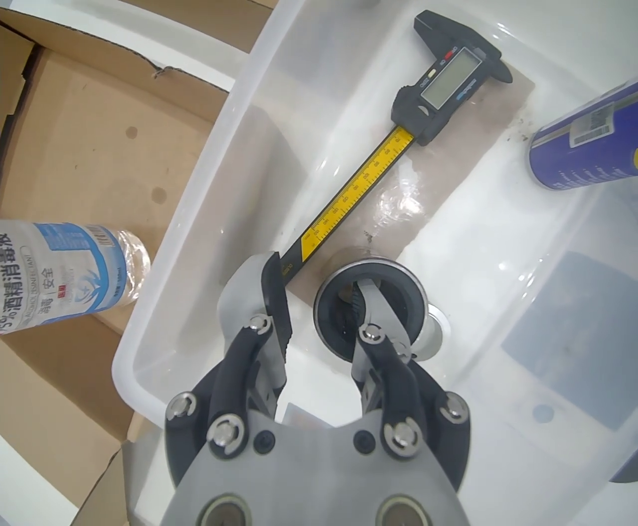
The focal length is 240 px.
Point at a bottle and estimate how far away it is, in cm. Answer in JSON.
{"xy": [58, 271], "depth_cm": 12.5}
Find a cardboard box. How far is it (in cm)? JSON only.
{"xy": [102, 137], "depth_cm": 19.0}
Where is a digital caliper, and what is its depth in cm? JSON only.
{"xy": [424, 106], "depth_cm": 14.0}
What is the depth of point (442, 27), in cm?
13.7
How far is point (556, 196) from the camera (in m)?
0.149
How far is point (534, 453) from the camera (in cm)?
17.0
